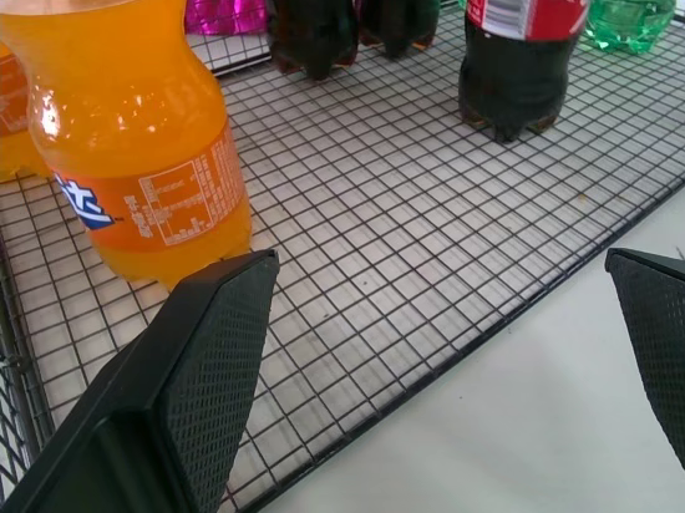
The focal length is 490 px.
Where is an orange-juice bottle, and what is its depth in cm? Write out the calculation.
Location: (118, 113)
Edges: (29, 125), (209, 70)
Size in pixels = √((209 - 29)² + (125 - 70)²) = 188 px
Actual size ≈ 6.1 cm
Distance from the camera = focal length · actual size / size in pixels = 490 · 6.1 / 188 = 15.9 cm
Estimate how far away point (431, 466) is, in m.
0.16
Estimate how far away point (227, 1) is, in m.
0.37
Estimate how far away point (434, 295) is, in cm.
20.9
